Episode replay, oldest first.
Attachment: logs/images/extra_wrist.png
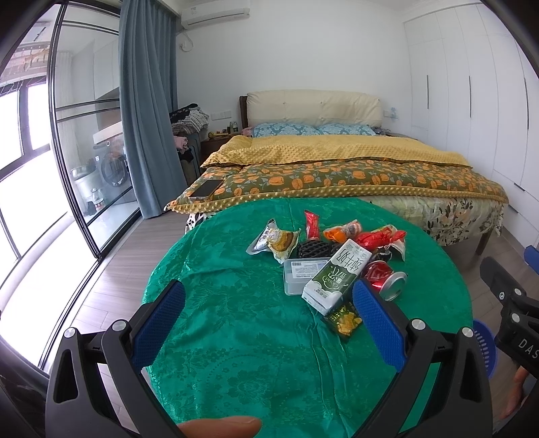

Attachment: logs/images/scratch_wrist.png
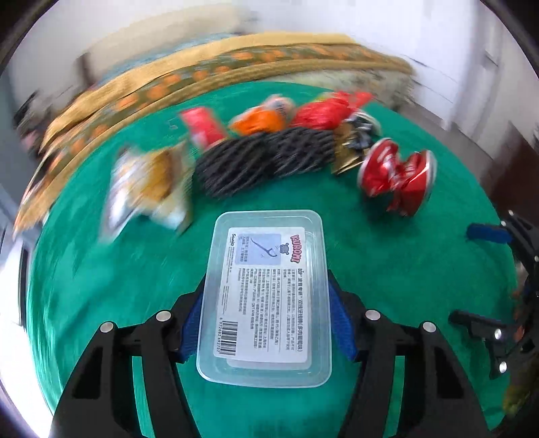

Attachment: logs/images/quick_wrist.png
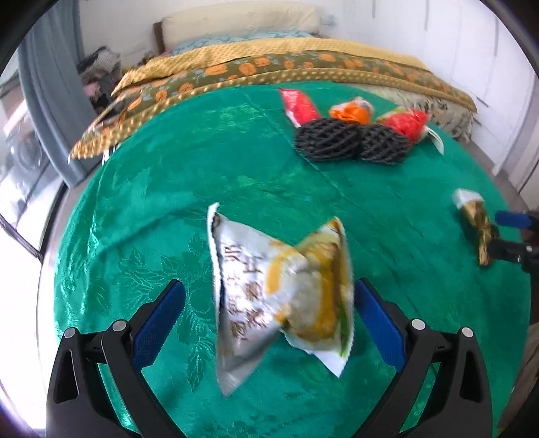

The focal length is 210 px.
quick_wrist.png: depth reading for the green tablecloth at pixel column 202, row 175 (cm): 19.7
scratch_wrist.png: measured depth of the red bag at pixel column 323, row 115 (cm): 19.5
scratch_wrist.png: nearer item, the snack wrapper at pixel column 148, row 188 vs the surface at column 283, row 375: surface at column 283, row 375
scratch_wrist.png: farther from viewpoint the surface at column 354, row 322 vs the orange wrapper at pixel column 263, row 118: orange wrapper at pixel column 263, row 118
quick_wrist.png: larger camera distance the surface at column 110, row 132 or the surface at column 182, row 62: surface at column 182, row 62
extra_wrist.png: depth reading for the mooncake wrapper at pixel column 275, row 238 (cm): 40.2
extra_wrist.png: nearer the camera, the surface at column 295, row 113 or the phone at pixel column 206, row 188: phone at pixel column 206, row 188
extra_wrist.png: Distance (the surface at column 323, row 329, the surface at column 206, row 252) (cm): 30.0
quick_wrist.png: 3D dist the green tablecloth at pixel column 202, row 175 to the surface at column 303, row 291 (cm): 16.2
